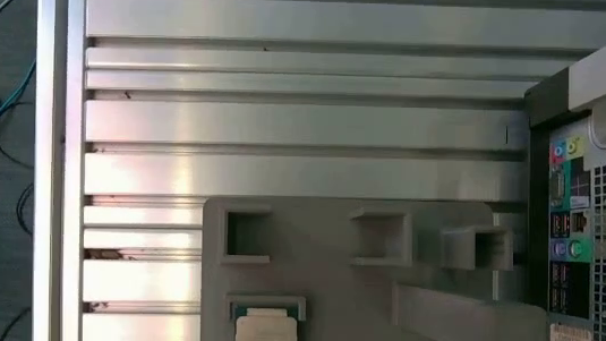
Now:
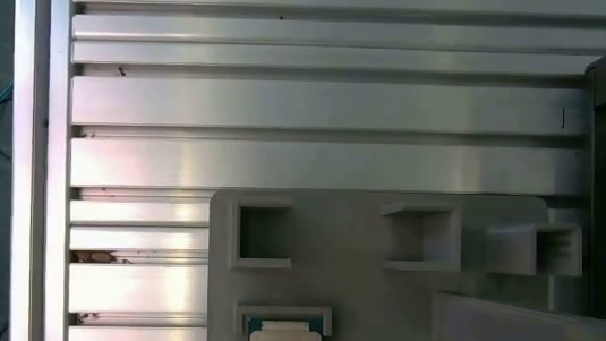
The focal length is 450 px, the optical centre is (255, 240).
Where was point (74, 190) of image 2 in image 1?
[87, 198]
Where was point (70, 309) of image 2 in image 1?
[84, 299]
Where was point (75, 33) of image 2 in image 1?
[88, 63]
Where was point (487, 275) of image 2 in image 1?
[440, 270]
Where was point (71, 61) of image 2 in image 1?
[85, 87]
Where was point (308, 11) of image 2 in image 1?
[288, 44]
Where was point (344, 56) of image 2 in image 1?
[319, 82]
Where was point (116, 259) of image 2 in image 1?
[122, 257]
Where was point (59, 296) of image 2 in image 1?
[74, 288]
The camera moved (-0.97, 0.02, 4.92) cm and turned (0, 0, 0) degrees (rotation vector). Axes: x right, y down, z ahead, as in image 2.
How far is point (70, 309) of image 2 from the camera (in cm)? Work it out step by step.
Same point in image 1: (84, 299)
Lens distortion: small
With the camera's turn undone = (84, 299) rotated by (0, 0, 0) degrees = (84, 299)
Shift in x = 84 - 70 = 14 px
Pixels from centre = 84 - 255 = -171 px
Depth = (focal length * move right - pixels from centre * move ahead) / shift = (450 * (-0.97) - (-171) * 4.92) / 14 = (-436.5 - (-841.32)) / 14 = 404.82 / 14 = 28.9 cm
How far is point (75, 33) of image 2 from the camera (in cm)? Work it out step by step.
Same point in image 1: (88, 63)
Lens distortion: small
With the camera's turn undone = (88, 63) rotated by (0, 0, 0) degrees = (88, 63)
Shift in y = 63 - 33 = 30 px
Pixels from centre = 63 - 240 = -177 px
Depth = (focal length * move down - pixels from centre * move ahead) / shift = (450 * 0.02 - (-177) * 4.92) / 30 = (9 - (-870.84)) / 30 = 879.84 / 30 = 29.3 cm
